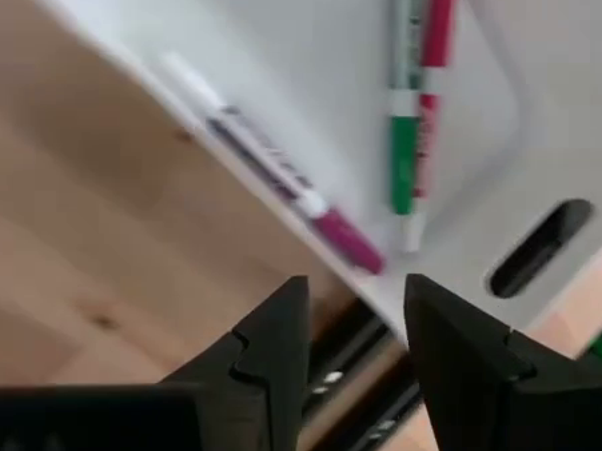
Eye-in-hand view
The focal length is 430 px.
If a vertical line is drawn on the image halfway between the green marker located at (402,76) and the pink marker located at (266,158), is the pink marker located at (266,158) to its left or right?
=> left
Viewed from the camera, which direction does the green marker located at (402,76) move if it trades places with the pink marker located at (266,158): right or left?
=> left
Which of the pink marker located at (266,158) or the green marker located at (402,76) leaves more empty space between itself and the top of the image?
=> the pink marker
